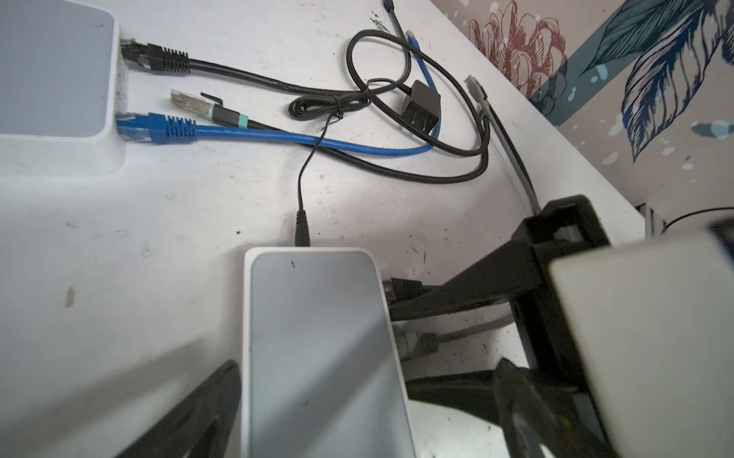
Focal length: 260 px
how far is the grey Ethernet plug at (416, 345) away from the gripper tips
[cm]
5.5
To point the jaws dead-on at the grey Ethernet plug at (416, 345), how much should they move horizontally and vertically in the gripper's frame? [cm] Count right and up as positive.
2.9, -3.1
